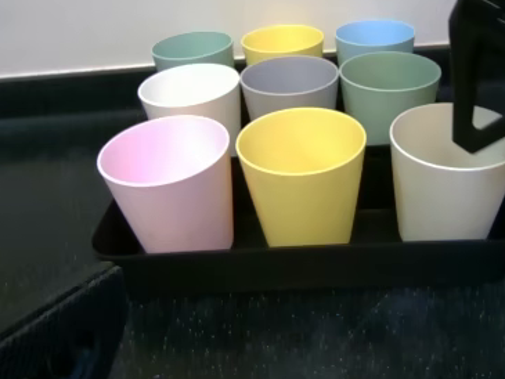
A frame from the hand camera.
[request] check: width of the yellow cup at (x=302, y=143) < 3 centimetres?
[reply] no
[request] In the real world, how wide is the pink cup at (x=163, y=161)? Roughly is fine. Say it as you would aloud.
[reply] seven centimetres
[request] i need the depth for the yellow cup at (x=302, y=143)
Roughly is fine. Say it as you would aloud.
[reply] twenty-nine centimetres
